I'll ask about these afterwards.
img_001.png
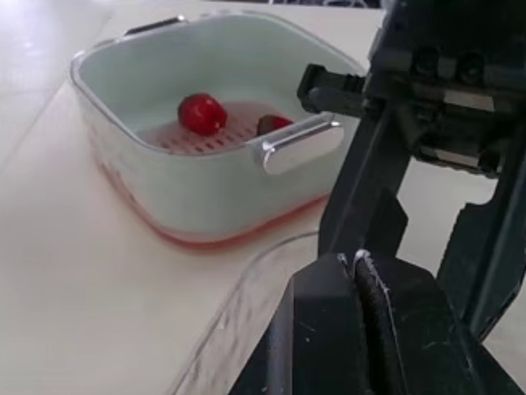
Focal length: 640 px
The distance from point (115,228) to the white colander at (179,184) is 79 millimeters.
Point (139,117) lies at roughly 429 millimeters from the camera.
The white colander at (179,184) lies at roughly 320 millimeters from the camera.
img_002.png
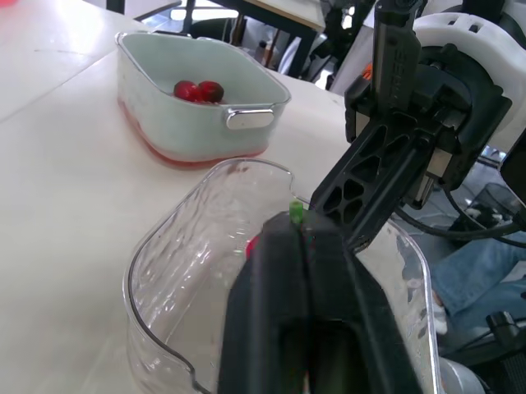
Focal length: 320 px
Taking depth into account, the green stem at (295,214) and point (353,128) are 83 millimeters apart.
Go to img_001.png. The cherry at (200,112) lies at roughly 419 millimeters from the camera.
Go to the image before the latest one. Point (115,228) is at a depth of 379 millimeters.
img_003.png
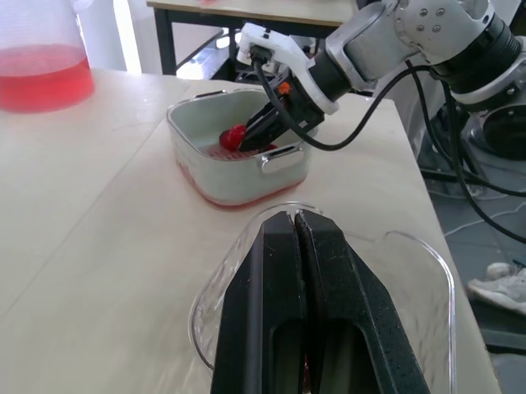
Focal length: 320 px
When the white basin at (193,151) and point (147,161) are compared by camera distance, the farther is point (147,161).
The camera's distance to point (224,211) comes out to 354 millimeters.
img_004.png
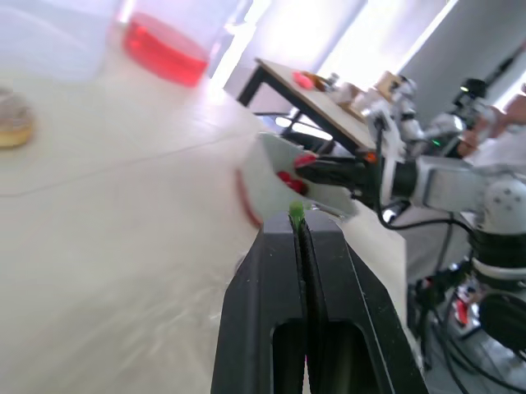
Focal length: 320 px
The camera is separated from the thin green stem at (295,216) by 84 millimeters.
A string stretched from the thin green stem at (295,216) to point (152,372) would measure 186 millimeters.
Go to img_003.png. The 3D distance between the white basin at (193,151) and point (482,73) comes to 258 millimeters.
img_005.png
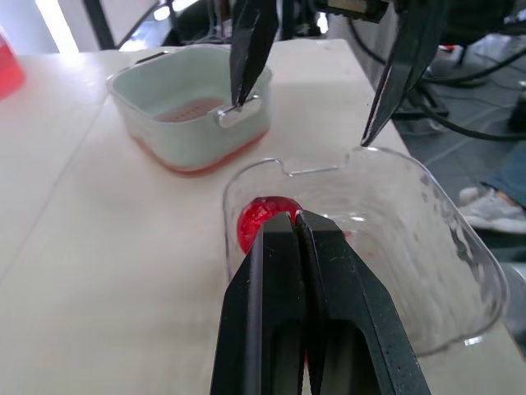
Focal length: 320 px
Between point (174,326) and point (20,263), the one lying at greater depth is point (20,263).
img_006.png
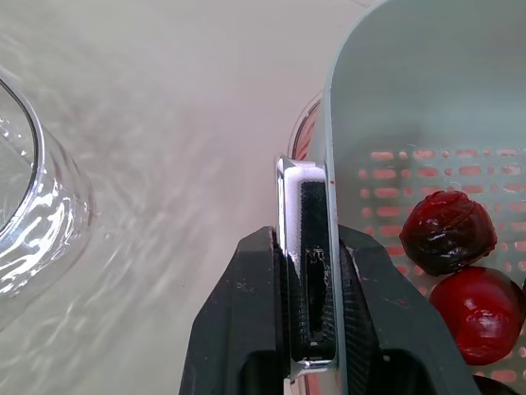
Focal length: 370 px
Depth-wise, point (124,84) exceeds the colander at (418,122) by 64 millimeters.
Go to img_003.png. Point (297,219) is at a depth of 82 millimeters.
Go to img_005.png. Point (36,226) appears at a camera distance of 303 millimeters.
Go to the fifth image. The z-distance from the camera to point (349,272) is 65 millimeters.
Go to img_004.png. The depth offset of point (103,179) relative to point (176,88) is -300 millimeters.
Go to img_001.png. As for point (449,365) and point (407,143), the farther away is point (407,143).
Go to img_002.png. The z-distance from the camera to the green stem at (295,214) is 83 millimeters.
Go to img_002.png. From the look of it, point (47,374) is 158 millimeters from the camera.
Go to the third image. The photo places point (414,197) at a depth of 403 millimeters.
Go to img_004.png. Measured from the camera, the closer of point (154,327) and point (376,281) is point (376,281).
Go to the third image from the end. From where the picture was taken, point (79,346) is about 195 millimeters away.
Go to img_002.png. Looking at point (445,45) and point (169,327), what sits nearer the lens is point (445,45).
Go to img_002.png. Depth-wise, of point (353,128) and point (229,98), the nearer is point (353,128).
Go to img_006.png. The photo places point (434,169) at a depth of 158 millimeters.
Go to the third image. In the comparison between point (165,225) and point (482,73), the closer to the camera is point (482,73).
